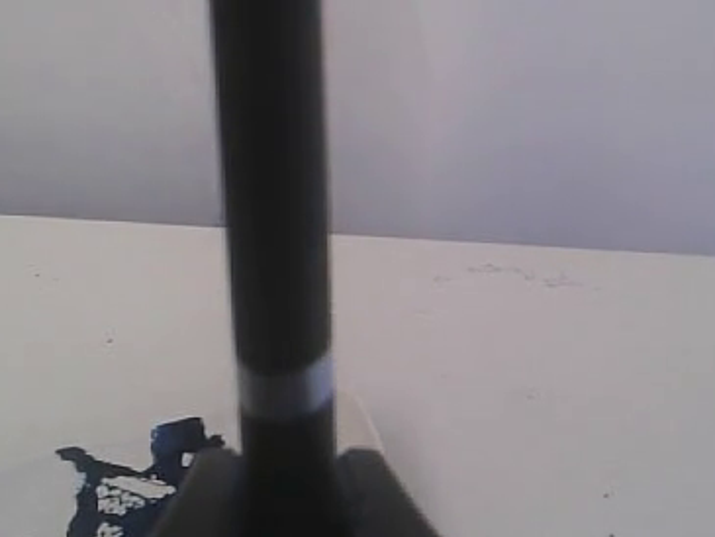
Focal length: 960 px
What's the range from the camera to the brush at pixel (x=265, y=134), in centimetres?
8.1cm.
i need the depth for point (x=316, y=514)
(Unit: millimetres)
97mm.
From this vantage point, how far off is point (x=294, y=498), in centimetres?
9.5cm.
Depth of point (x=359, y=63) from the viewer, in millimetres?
677mm.
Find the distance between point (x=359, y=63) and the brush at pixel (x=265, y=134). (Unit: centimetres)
61.1cm.
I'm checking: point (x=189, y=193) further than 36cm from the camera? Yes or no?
Yes.
